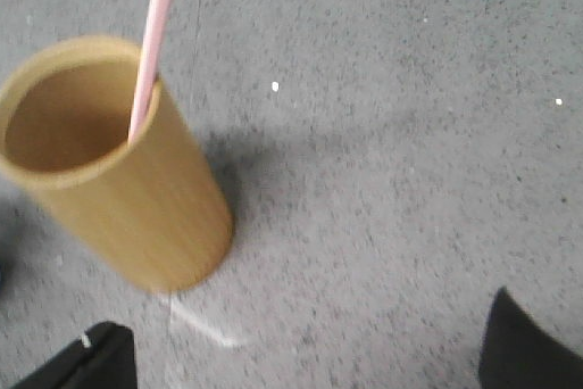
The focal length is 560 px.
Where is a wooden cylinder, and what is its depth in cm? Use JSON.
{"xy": [142, 200], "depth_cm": 26.1}
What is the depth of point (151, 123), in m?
0.24
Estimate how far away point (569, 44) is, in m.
0.39
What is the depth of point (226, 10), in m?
0.46
